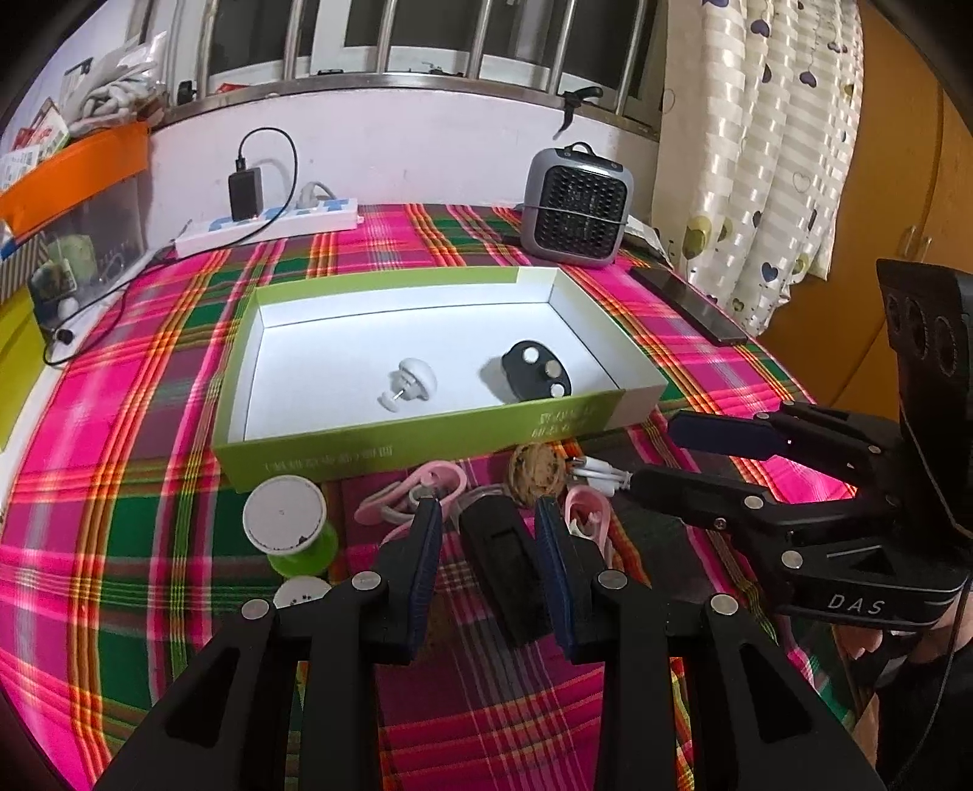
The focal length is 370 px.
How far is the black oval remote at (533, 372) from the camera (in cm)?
21.8
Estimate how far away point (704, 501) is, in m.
0.11
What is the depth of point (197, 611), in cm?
10.7
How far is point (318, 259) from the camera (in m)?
0.34
